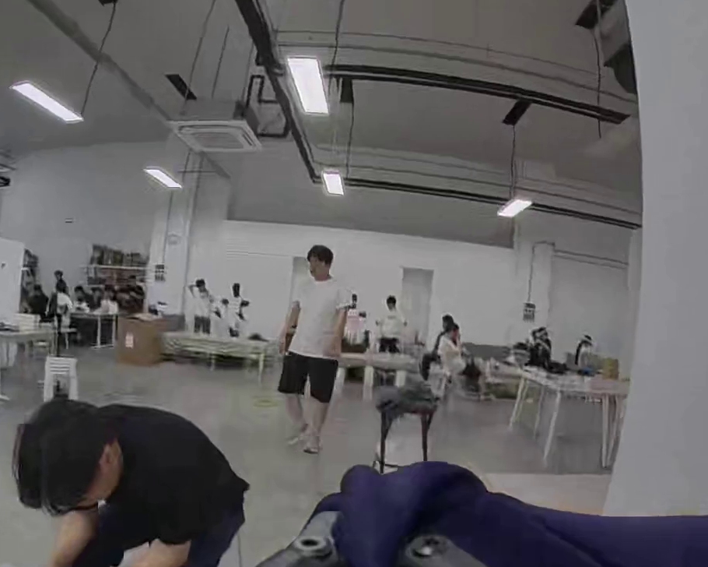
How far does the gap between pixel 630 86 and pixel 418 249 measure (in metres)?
5.478

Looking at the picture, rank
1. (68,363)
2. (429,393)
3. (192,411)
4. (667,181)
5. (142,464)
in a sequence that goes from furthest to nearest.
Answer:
(192,411), (68,363), (429,393), (667,181), (142,464)

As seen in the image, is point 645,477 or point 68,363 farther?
point 68,363

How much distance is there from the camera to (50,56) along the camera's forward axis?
5.640 meters

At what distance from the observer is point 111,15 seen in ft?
17.155

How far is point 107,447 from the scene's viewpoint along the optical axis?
845mm

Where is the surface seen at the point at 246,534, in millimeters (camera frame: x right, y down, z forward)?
(-618, 1377, 2149)

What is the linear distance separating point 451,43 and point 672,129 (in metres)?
5.596

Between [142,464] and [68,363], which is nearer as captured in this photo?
[142,464]

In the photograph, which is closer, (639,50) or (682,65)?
(682,65)

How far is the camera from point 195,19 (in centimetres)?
554.8

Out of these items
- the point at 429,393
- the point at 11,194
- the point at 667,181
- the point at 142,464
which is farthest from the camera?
the point at 11,194

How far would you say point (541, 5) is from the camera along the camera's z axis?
465.6 cm

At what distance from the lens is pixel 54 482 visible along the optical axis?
27.81 inches

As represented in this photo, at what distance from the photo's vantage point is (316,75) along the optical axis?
3987 millimetres

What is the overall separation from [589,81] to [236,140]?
5.220 metres

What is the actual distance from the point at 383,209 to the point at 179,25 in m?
4.785

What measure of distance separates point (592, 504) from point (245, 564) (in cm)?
248.5

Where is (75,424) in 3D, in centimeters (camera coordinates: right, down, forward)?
(-61.0, 28.6, 81.0)

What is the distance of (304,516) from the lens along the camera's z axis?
2445mm

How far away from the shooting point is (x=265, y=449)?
11.855 ft

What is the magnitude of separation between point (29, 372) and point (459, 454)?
5627 millimetres

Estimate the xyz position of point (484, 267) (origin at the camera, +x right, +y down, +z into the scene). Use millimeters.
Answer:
(2404, -325, 7987)
